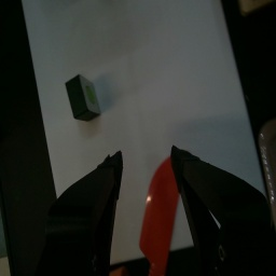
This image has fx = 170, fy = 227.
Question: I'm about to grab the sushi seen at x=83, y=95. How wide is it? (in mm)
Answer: I'd say 34 mm.

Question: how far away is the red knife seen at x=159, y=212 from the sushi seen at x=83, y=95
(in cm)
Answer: approx 15.0 cm

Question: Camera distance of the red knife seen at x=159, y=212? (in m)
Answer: About 0.220 m.

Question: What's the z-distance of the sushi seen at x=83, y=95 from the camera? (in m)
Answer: 0.216 m from the camera.

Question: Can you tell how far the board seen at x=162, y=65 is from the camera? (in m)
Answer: About 0.223 m from the camera.

